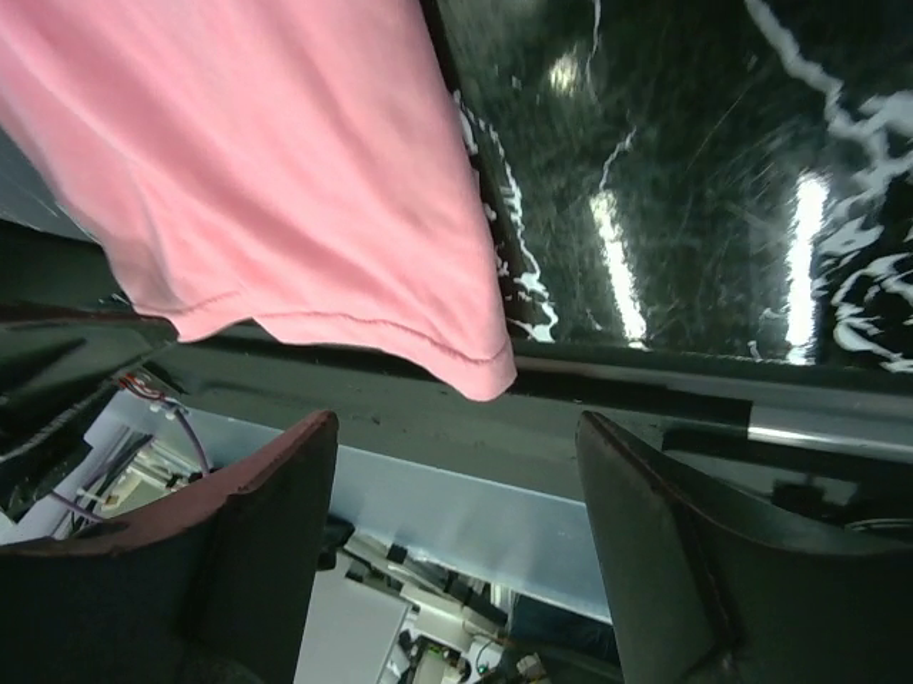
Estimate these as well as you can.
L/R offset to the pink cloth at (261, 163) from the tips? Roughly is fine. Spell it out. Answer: six centimetres to the left
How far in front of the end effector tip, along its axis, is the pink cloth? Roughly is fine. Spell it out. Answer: seven centimetres
